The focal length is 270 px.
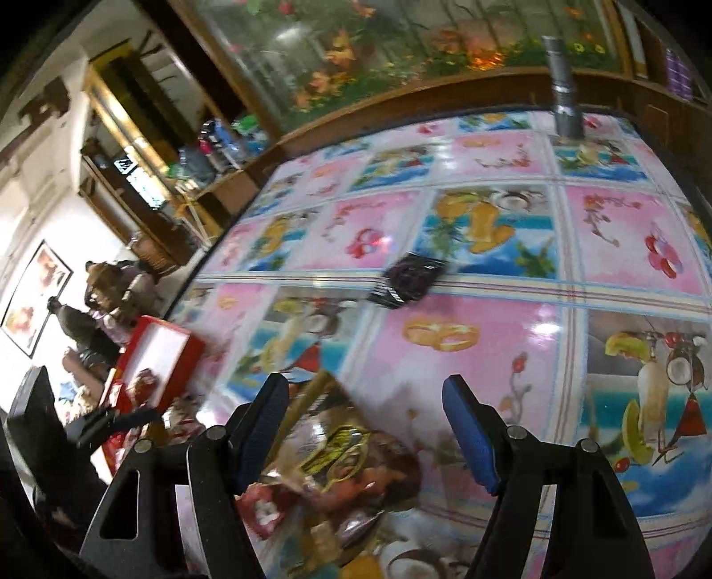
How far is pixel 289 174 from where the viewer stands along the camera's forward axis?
552 millimetres

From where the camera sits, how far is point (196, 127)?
1.530 meters

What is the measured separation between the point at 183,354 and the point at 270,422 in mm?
261

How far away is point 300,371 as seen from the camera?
0.215 metres

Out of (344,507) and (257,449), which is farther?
(344,507)

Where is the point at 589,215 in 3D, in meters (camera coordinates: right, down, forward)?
(0.200, -0.081, 0.171)

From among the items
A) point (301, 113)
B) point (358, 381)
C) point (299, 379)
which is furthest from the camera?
point (301, 113)

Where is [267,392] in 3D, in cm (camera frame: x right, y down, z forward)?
(-3.7, 3.3, 9.8)

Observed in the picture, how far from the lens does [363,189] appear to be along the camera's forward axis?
354 mm

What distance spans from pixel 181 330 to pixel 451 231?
0.342 meters

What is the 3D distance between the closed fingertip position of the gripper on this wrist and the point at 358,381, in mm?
59

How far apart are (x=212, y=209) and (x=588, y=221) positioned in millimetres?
2282

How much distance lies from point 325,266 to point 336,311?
68 mm

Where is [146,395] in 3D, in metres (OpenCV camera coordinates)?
(-0.313, 0.128, 0.289)

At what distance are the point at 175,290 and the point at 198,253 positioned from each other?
25.10 inches

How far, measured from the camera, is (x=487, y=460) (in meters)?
0.065

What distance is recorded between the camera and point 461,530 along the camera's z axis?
0.331 ft

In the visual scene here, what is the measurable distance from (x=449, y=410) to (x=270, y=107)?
162.5cm

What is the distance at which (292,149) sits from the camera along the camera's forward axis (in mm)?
1276

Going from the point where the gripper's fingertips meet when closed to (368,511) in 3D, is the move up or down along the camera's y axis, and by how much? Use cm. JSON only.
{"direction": "down", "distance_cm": 6.2}

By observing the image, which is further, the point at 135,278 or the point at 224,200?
the point at 135,278

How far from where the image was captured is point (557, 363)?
0.130 meters

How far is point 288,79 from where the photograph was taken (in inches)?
38.83

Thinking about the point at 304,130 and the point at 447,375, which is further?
the point at 304,130

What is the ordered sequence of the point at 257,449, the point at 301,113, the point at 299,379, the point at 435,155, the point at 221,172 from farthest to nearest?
the point at 221,172
the point at 301,113
the point at 435,155
the point at 299,379
the point at 257,449

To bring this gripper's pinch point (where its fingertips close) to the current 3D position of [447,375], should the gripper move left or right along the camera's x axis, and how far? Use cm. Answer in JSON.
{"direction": "right", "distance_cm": 5.1}

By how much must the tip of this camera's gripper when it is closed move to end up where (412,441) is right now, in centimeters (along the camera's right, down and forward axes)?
(2.8, 4.3, 1.6)
